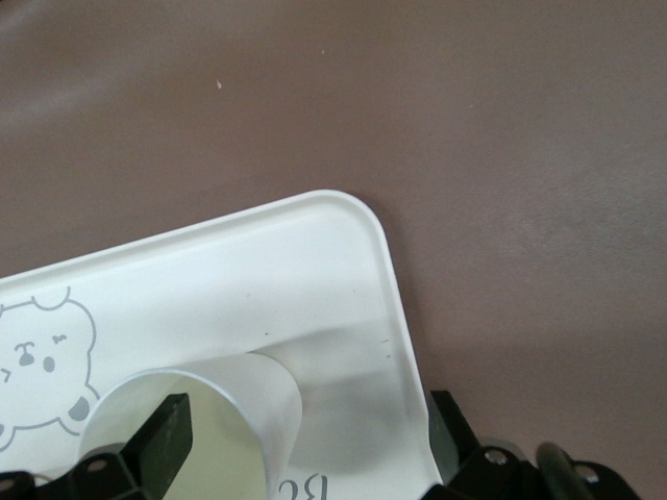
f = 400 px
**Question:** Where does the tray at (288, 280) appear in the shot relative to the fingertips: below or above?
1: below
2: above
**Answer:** 2

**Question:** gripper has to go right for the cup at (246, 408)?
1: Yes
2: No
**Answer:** 2

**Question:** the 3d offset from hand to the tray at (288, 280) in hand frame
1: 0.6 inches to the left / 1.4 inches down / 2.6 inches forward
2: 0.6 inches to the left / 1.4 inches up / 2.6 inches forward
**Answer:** 2

